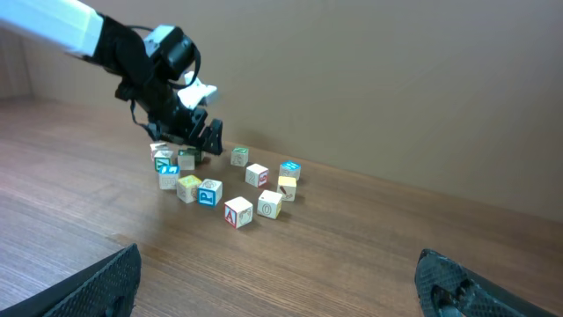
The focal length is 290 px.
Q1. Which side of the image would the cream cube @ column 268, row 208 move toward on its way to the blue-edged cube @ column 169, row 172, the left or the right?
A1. left

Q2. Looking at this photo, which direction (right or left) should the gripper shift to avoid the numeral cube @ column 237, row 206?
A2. right

